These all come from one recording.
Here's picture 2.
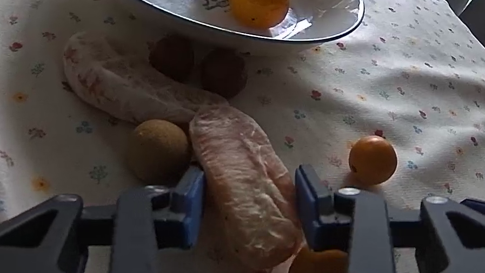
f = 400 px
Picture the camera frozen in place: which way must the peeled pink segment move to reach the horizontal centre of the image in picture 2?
Right.
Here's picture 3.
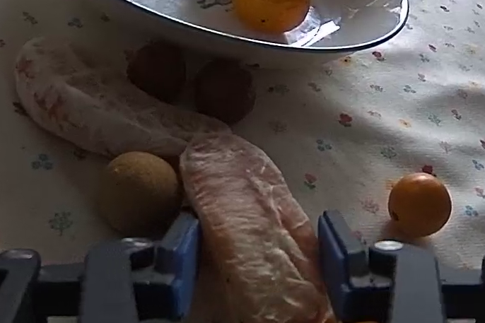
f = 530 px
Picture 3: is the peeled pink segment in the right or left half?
Left.
